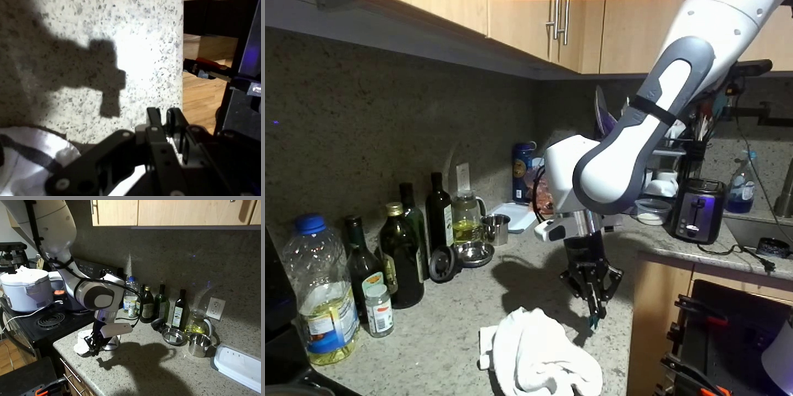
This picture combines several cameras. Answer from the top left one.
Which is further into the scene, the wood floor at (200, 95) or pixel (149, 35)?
The wood floor at (200, 95) is further.
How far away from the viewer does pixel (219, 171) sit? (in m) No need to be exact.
It's roughly 0.08 m from the lens.
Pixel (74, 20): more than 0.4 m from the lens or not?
No
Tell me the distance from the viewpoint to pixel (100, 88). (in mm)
216 mm.
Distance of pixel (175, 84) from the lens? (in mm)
Maybe 246 mm.
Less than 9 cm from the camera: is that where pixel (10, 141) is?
No
